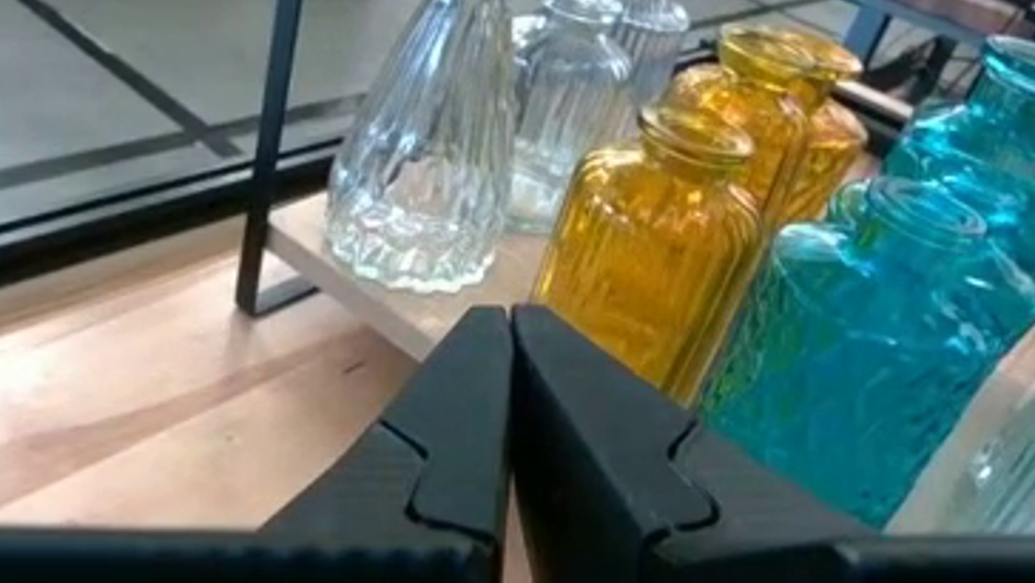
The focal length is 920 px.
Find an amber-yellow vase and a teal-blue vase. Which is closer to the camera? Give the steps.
Amber-yellow vase: at (658, 234), depth ~ 26.9 cm
Teal-blue vase: at (877, 328), depth ~ 22.8 cm
Compare the depths: 22.8 < 26.9
Closer to the camera: teal-blue vase
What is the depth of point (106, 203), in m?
0.395
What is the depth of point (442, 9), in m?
0.307
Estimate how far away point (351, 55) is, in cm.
295.2
